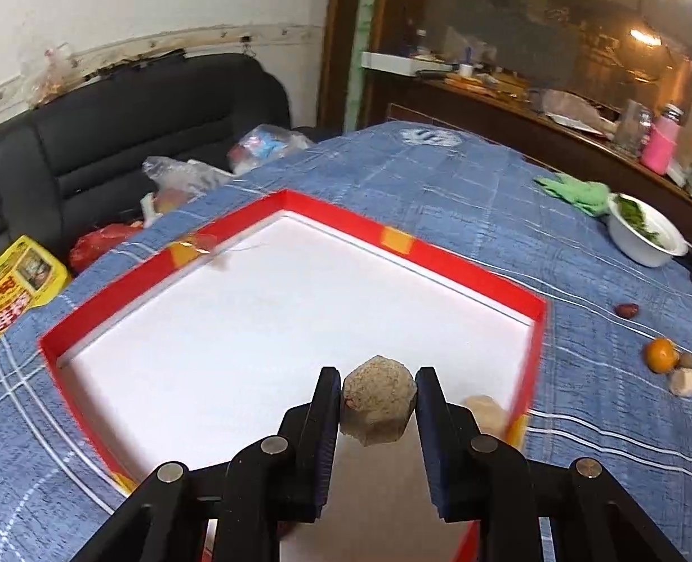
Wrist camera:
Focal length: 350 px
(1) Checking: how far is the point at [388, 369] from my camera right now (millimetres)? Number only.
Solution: 113
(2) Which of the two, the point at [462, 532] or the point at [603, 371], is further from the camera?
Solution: point at [603, 371]
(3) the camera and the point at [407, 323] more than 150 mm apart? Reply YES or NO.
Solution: YES
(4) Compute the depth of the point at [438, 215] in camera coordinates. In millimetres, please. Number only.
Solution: 351
